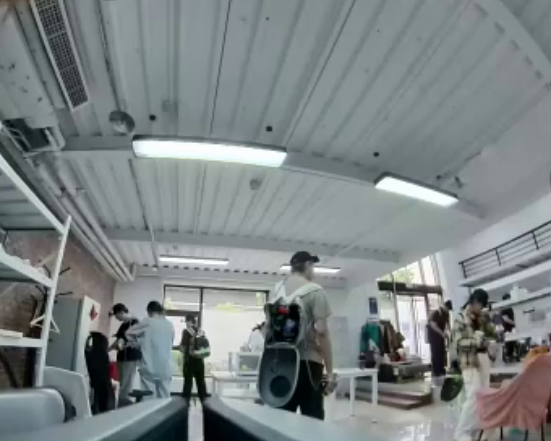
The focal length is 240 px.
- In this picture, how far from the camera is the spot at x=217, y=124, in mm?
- 2195 mm
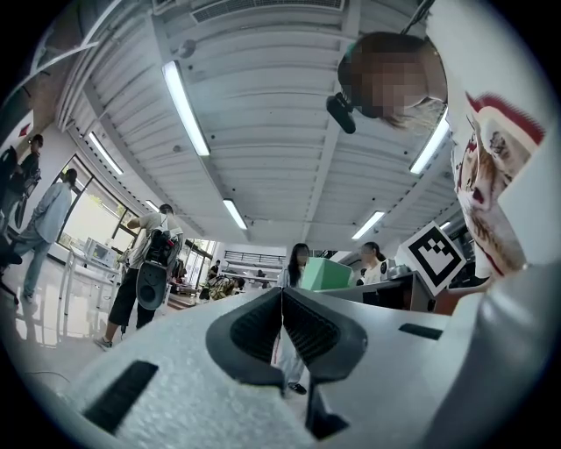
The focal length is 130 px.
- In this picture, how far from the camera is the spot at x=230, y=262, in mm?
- 4146 mm
